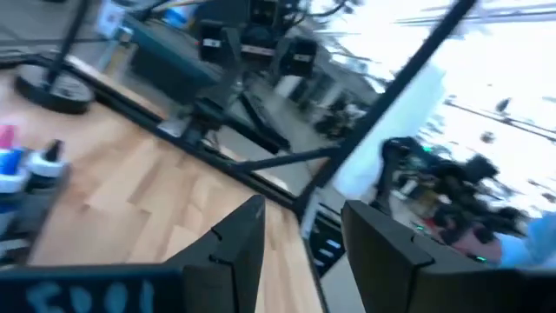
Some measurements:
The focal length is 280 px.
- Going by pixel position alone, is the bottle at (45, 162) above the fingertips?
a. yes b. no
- a
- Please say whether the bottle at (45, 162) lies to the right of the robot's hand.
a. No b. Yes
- a
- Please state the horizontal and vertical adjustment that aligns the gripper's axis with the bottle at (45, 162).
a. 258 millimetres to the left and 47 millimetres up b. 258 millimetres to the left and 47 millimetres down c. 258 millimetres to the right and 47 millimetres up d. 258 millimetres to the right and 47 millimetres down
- b
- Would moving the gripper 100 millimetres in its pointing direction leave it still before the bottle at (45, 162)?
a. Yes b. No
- a
